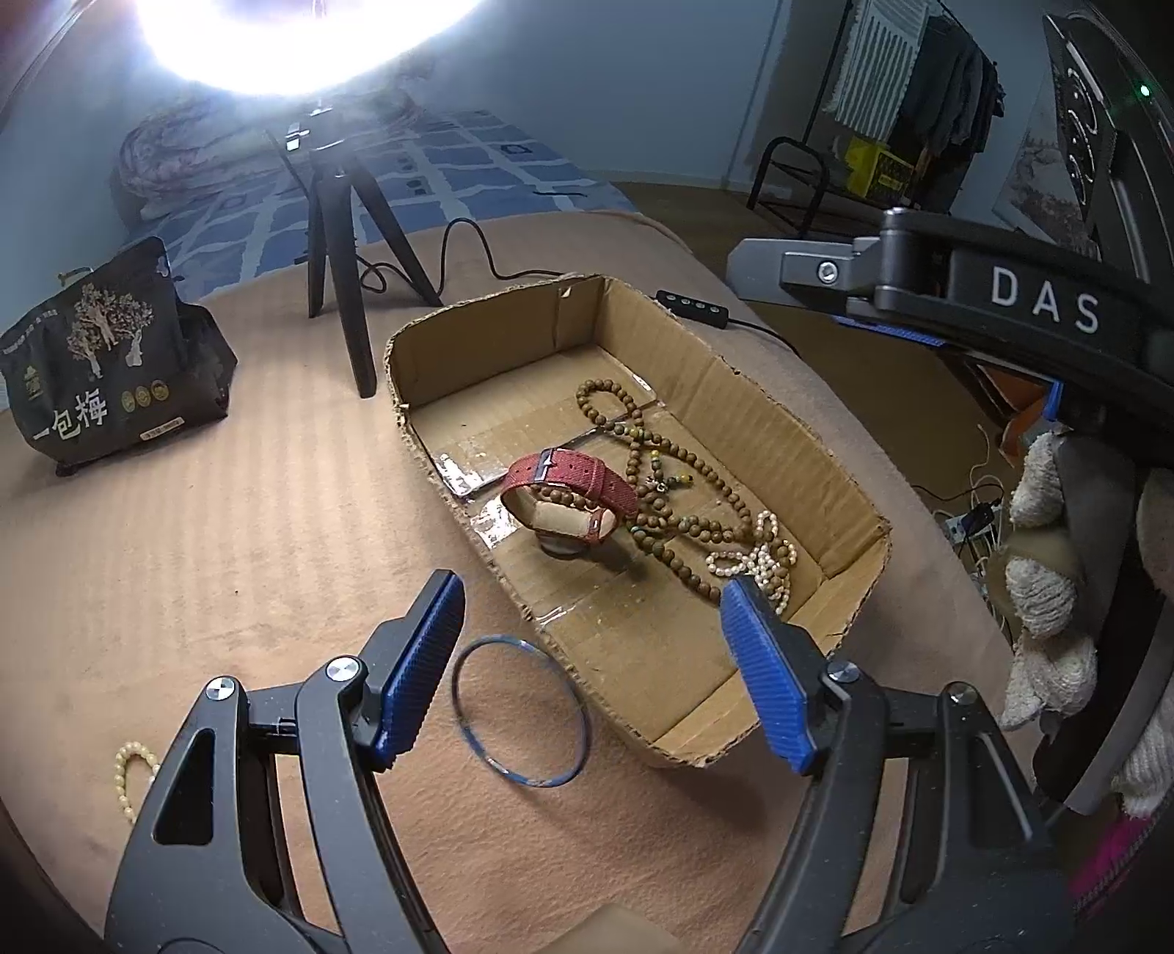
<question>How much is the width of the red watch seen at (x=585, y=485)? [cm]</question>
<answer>6.2 cm</answer>
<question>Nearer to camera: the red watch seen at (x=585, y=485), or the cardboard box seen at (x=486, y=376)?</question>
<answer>The red watch</answer>
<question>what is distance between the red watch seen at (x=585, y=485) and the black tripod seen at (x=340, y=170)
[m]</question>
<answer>0.255 m</answer>
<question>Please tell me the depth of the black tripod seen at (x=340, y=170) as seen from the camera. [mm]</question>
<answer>214 mm</answer>
